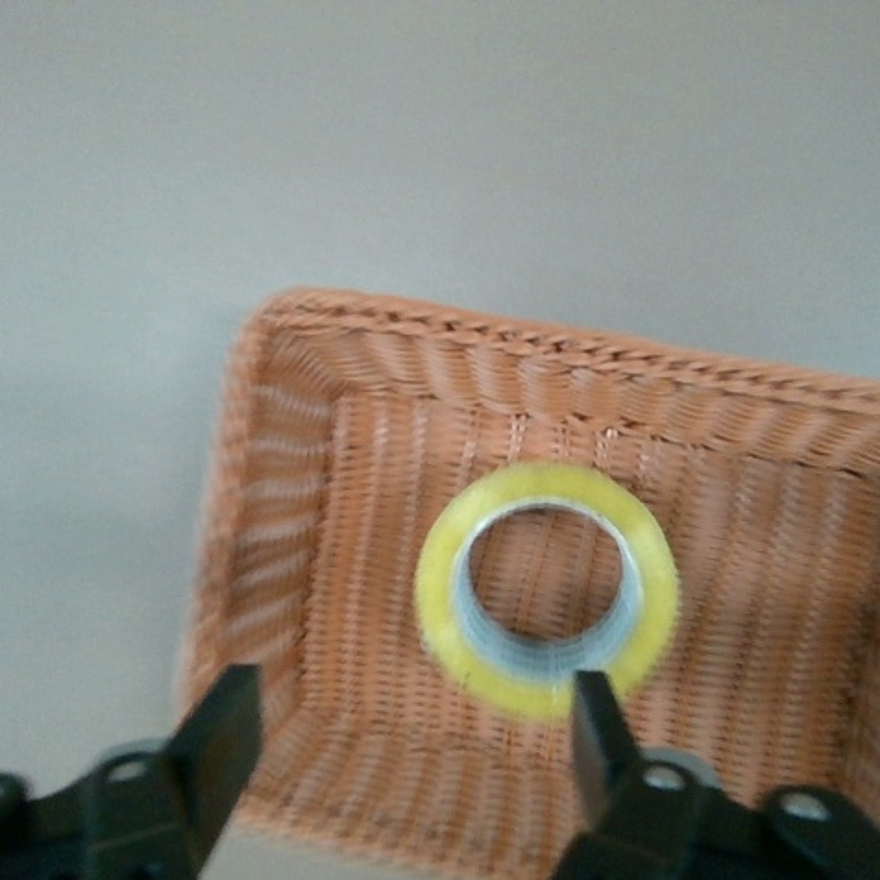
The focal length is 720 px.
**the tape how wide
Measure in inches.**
4.4 in

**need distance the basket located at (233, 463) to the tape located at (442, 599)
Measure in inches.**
4.3 in

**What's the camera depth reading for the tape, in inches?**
12.3 in

